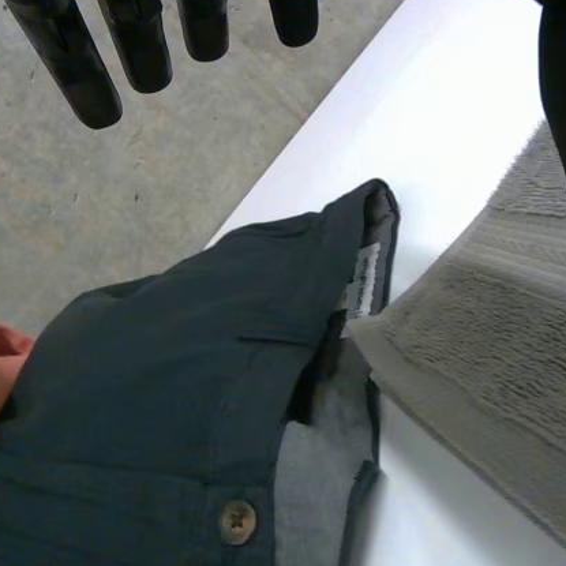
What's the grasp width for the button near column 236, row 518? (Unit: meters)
0.016 meters
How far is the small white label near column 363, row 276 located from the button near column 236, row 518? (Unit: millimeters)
149 millimeters
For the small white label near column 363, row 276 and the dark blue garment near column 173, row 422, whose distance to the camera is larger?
the small white label
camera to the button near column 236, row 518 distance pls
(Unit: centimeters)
22.7 centimeters
